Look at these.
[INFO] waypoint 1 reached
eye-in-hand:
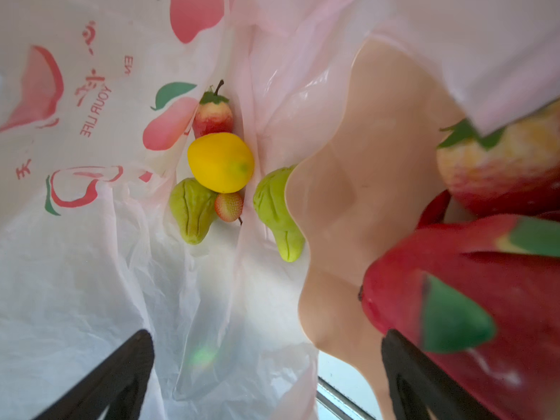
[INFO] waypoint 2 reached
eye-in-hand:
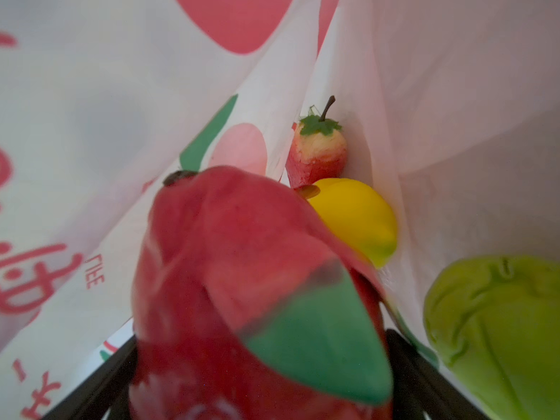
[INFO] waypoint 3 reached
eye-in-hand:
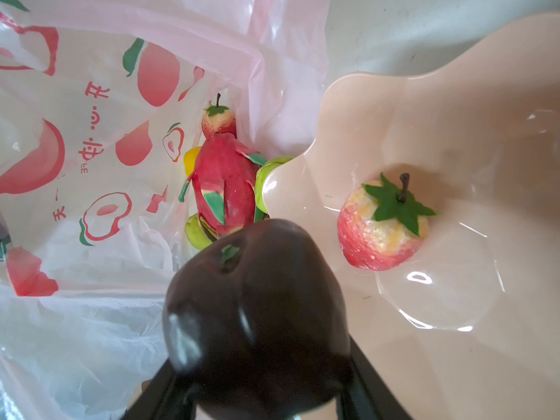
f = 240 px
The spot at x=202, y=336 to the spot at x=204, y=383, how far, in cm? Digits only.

1.3

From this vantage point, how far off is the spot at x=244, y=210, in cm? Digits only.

27.3

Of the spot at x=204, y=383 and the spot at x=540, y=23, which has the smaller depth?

spot at x=204, y=383

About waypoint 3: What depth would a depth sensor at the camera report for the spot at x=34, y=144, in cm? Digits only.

18.0

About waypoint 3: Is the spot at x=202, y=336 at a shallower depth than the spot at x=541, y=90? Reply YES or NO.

YES.

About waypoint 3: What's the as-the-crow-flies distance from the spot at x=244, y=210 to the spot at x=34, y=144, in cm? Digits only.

19.0

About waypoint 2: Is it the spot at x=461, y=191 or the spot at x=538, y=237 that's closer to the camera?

spot at x=538, y=237

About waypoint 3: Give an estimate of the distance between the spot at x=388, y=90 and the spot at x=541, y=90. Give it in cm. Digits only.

6.8

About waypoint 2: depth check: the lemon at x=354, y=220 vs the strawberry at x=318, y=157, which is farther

strawberry

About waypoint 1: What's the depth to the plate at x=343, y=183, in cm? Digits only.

18.3

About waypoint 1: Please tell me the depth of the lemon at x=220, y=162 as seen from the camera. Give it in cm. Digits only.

25.5

